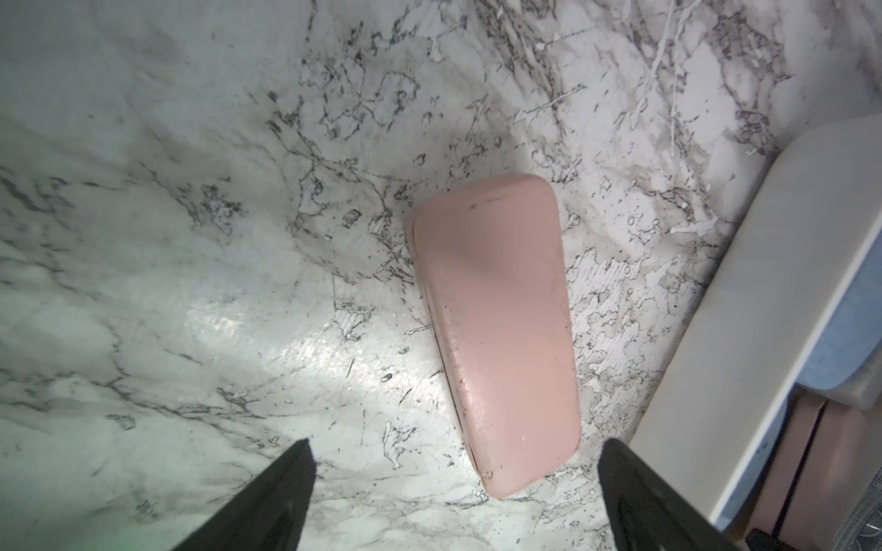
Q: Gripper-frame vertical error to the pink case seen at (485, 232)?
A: 4.6 cm up
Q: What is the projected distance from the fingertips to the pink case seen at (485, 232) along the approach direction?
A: roughly 6.2 cm
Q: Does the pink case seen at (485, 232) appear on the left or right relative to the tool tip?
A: right
